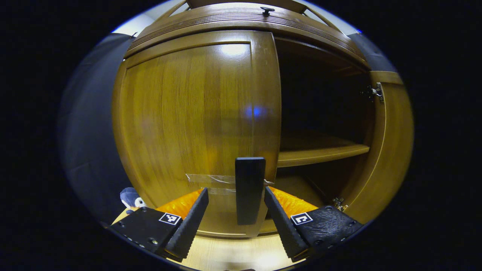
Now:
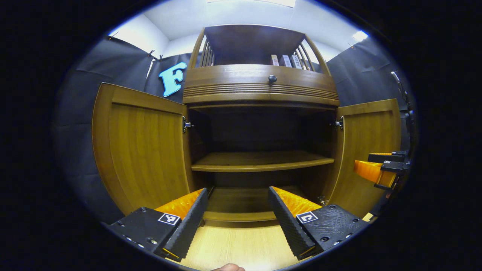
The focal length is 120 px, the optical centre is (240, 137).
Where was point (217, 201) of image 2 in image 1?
hidden
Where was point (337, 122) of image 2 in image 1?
[374, 90]
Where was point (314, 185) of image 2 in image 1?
[330, 182]
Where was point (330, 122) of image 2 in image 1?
[362, 89]
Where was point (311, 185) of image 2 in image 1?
[326, 182]
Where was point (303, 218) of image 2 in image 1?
on the gripper
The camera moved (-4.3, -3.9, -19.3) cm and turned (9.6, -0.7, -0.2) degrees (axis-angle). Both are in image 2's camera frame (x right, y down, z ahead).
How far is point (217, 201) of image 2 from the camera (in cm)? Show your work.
Match in image 1: hidden, so can't triangulate
Estimated depth ≈ 50.5 cm
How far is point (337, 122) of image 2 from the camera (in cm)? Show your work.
Match in image 1: (374, 90)
Lens distortion: too large to triangulate
Estimated depth ≈ 30.7 cm
